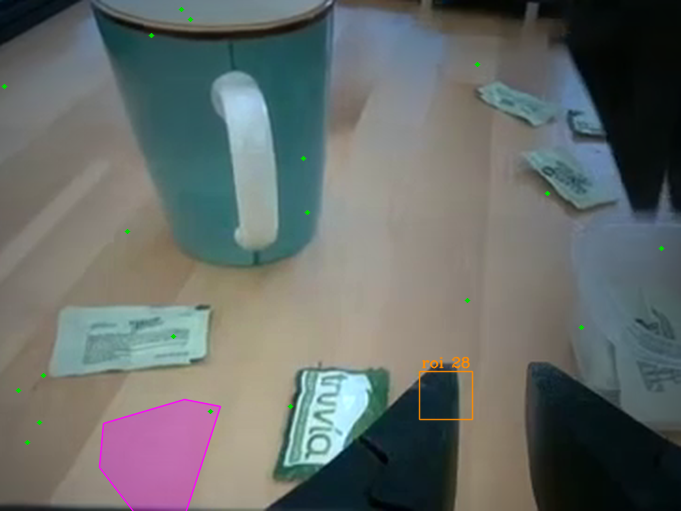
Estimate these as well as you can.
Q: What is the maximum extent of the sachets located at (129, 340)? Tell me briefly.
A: 63 millimetres, roughly.
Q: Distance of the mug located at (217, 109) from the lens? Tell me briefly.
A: I'd say 225 millimetres.
